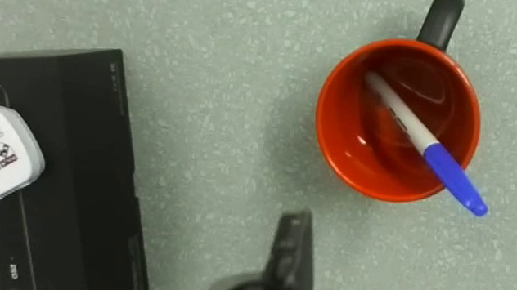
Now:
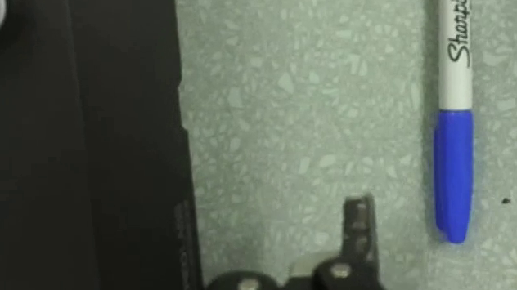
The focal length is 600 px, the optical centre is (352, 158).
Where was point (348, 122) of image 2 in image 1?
[220, 196]
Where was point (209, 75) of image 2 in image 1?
[149, 169]
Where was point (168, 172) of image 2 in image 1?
[125, 222]
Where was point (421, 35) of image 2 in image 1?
[256, 155]
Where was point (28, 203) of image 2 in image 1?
[54, 245]
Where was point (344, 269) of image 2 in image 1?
on the gripper
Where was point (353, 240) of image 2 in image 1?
on the gripper
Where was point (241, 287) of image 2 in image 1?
on the gripper
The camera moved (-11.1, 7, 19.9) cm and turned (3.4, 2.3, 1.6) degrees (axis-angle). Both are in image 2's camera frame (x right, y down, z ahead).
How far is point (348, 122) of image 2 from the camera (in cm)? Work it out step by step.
Same point in image 1: (220, 196)
Lens distortion: small
Without the rotation = (220, 196) rotated by (-3.4, -2.3, -1.6) degrees = (195, 237)
Parallax in x = 195 - 348 = -153 px
Pixels from centre = 195 - 352 = -157 px
Depth = (focal length * move right - pixels from centre * move ahead) / parallax = (600 * (-11.1) - (-157) * 19.9) / (-153) = (-6660 - (-3124.3)) / (-153) = -3535.7 / (-153) = 23.1 cm
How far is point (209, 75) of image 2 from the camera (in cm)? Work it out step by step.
Same point in image 1: (149, 169)
Lens distortion: small
Without the rotation = (149, 169) rotated by (-3.4, -2.3, -1.6) degrees = (122, 211)
Parallax in y = 211 - 75 = 136 px
Pixels from centre = 211 - 158 = 53 px
Depth = (focal length * move down - pixels from centre * move ahead) / parallax = (600 * 7 - 53 * 19.9) / 136 = (4200 - 1054.7) / 136 = 3145.3 / 136 = 23.1 cm
